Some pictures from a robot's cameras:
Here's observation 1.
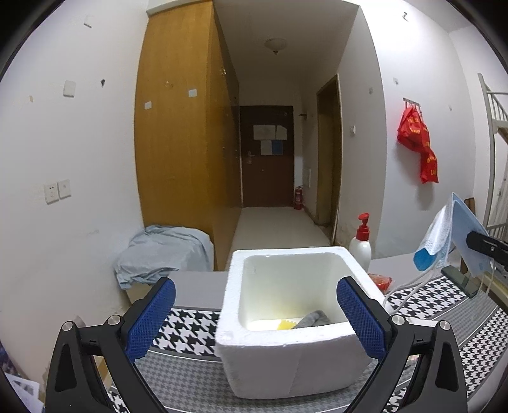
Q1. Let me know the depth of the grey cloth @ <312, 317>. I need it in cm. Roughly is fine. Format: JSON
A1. {"result_cm": 29}

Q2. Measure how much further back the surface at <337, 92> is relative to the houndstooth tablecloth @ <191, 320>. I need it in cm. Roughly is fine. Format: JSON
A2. {"result_cm": 133}

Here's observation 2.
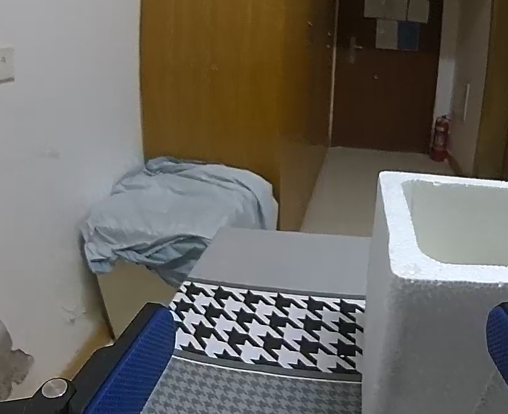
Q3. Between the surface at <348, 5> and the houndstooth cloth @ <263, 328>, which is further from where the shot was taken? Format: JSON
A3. {"result": "surface at <348, 5>"}

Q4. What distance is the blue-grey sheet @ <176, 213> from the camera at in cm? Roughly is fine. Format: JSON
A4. {"result_cm": 121}

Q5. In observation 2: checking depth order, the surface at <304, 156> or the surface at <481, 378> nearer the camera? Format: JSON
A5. {"result": "surface at <481, 378>"}

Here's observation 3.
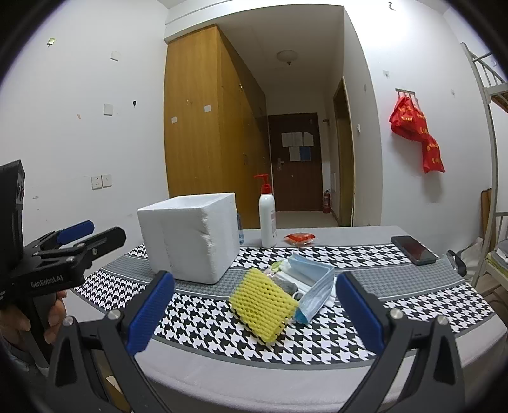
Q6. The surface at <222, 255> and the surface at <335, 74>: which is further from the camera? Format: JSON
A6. {"result": "surface at <335, 74>"}

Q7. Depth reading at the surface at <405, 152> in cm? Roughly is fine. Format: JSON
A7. {"result_cm": 107}

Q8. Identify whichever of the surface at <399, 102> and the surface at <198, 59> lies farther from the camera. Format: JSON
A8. {"result": "surface at <198, 59>"}

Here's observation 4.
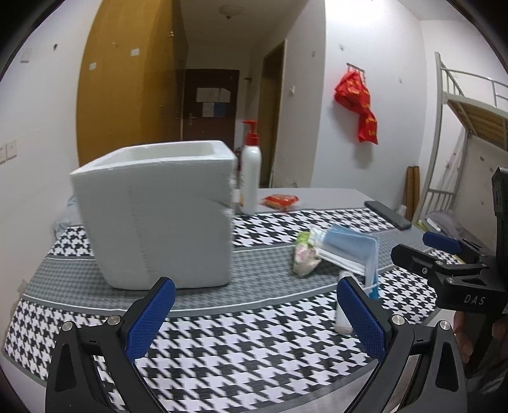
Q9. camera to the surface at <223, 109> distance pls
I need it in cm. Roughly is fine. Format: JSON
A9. {"result_cm": 325}

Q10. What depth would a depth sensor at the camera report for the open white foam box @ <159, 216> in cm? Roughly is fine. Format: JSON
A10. {"result_cm": 17}

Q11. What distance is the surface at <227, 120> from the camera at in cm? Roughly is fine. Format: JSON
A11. {"result_cm": 338}

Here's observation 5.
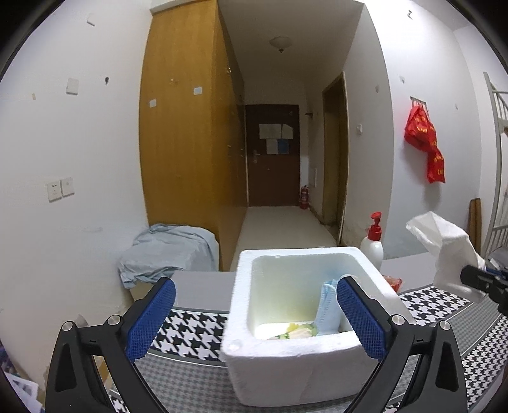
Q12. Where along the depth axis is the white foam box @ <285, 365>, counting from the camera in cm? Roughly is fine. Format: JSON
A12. {"result_cm": 12}

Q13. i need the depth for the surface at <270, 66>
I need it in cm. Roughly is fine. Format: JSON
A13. {"result_cm": 246}

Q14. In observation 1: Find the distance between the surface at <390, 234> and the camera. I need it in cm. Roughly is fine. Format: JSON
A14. {"result_cm": 129}

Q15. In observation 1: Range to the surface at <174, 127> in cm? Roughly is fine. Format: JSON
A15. {"result_cm": 117}

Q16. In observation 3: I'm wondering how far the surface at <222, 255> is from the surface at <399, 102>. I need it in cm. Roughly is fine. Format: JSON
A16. {"result_cm": 154}

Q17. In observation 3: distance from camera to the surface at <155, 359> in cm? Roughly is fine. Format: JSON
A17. {"result_cm": 18}

